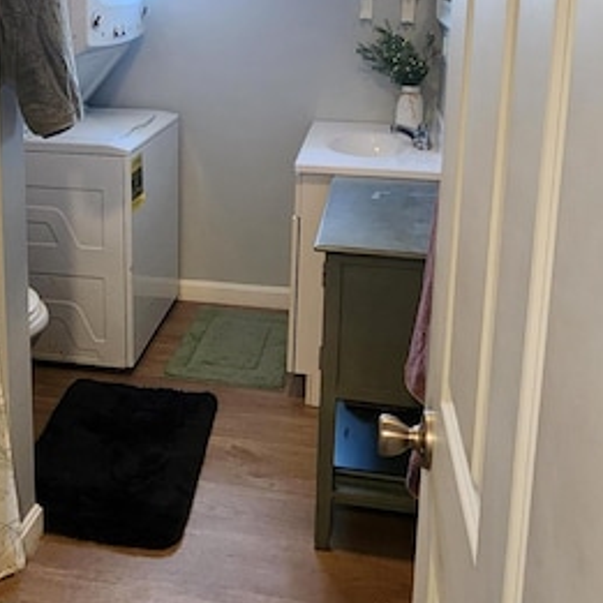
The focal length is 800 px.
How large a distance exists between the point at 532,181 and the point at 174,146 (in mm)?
2862

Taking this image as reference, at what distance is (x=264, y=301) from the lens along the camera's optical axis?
3603 mm

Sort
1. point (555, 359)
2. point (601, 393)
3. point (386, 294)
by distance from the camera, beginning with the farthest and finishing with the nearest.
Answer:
point (386, 294) > point (555, 359) > point (601, 393)

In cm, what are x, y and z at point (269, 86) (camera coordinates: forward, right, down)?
(327, -14, -91)

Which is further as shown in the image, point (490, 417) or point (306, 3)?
point (306, 3)

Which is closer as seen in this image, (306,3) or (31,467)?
(31,467)

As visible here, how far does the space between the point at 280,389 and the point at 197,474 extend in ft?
1.91

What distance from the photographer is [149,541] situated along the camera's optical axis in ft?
7.16

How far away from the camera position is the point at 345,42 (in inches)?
125

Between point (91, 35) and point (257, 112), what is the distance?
921 millimetres

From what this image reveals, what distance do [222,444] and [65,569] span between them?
67 cm

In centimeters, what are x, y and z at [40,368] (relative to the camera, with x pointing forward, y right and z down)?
(299, -97, 23)

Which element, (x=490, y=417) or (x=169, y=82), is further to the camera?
(x=169, y=82)

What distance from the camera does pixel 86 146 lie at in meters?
2.67

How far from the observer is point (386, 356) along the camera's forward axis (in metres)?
2.04

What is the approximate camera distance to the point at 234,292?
3.60 meters

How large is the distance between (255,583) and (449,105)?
1.48 metres

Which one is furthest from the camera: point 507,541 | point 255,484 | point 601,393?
point 255,484

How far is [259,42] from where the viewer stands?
10.5 feet

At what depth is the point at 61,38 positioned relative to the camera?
164cm

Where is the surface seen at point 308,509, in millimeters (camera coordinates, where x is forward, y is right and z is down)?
(2377, 6, 544)

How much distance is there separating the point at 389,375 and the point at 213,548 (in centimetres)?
64

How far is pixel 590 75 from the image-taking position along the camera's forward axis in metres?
0.45
